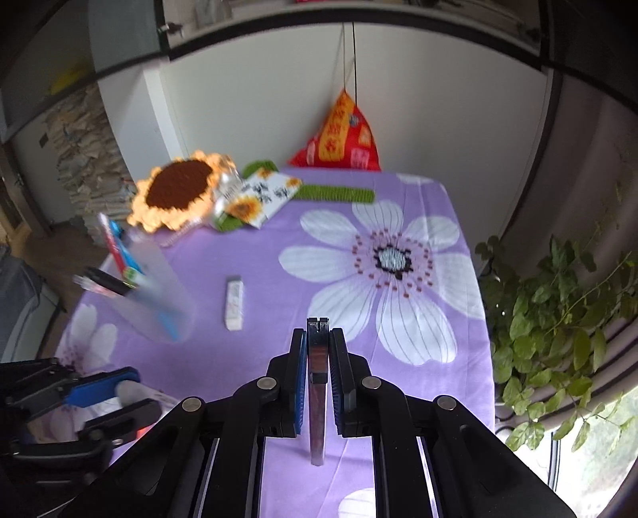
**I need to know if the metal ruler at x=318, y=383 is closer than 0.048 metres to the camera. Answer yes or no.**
no

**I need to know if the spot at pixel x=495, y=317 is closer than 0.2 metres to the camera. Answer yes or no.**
no

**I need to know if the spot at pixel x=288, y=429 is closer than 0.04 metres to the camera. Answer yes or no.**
no

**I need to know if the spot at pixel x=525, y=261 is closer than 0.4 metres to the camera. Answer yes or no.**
no

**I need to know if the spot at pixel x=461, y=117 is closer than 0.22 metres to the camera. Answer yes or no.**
no

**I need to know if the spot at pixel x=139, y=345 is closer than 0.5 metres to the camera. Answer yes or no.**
yes

